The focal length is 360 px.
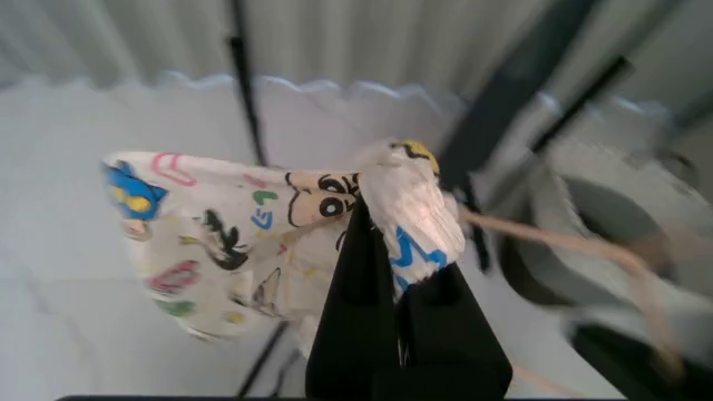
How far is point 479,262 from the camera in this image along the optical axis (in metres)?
1.260

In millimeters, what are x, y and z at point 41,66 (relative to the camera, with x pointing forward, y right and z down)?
(1302, -1148, -504)

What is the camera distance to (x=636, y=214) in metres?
1.070

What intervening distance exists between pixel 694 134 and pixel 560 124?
3.813 ft

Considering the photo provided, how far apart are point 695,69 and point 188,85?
2.128 metres

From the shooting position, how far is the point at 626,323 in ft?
3.848

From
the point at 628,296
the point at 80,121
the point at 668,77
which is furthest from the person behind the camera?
the point at 668,77

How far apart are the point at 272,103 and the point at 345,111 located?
30.3cm

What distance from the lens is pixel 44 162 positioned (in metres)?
1.223

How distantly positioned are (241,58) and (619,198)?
1.120 m

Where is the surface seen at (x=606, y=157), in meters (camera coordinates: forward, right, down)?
(1.006, 0.705, -0.129)

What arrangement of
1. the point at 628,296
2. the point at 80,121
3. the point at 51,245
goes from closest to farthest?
the point at 628,296
the point at 51,245
the point at 80,121

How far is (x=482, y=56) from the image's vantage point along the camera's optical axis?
138.0 cm

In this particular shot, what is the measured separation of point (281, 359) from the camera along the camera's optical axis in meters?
1.047

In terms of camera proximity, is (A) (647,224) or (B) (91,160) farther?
(B) (91,160)

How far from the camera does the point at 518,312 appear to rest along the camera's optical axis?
1.202m

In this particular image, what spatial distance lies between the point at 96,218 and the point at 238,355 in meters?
0.652

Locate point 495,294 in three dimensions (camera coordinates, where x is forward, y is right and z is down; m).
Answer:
(1.221, 0.473, 0.308)

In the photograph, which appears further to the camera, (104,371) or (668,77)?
(668,77)

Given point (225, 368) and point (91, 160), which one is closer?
point (225, 368)

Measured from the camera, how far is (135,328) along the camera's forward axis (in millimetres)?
1036

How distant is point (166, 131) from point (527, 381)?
4.934 ft

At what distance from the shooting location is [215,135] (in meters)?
1.373
